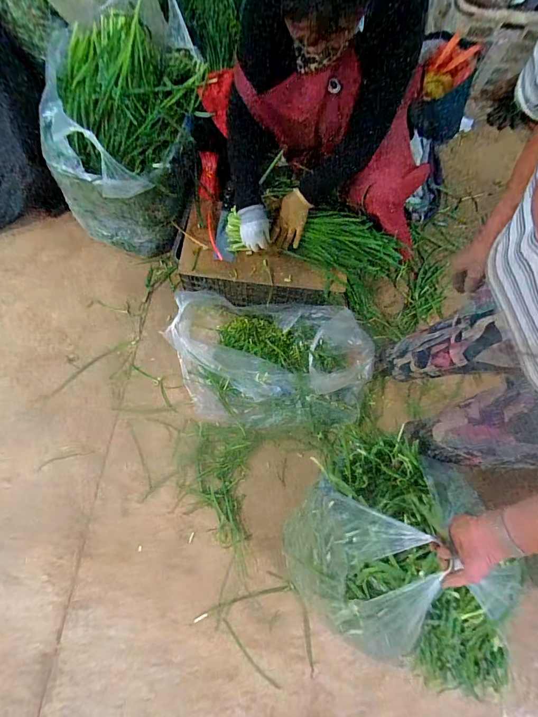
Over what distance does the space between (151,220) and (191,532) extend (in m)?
1.056

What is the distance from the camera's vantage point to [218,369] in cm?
117.7

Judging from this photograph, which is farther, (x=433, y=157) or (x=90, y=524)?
(x=433, y=157)

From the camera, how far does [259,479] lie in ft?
3.952

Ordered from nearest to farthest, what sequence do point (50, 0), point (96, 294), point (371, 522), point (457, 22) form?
point (371, 522) < point (50, 0) < point (96, 294) < point (457, 22)

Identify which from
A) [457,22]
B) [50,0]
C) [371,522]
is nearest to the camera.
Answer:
[371,522]

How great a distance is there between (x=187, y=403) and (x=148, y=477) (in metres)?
0.272

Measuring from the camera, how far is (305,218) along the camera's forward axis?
103.2 cm

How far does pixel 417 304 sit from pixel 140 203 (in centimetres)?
108.5

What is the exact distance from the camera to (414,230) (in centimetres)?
152.4

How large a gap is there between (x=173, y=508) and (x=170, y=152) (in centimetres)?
113.7

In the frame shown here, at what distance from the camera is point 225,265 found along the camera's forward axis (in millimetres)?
1093

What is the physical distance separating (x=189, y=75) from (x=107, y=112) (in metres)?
0.279

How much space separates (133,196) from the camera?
1054 millimetres

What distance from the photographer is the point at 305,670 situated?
42.09 inches

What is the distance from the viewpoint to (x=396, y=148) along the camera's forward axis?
5.782 feet

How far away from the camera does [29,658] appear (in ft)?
3.479

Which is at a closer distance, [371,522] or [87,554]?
[371,522]

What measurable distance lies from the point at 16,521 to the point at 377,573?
1140 millimetres

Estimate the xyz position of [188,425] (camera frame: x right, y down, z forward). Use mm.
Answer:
(-281, 233, 1232)

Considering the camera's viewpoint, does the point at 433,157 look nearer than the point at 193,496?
No

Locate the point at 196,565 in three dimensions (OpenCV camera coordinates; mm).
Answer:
(-232, 661, 1125)

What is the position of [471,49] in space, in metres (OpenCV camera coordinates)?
(0.893, -1.363, 1.555)
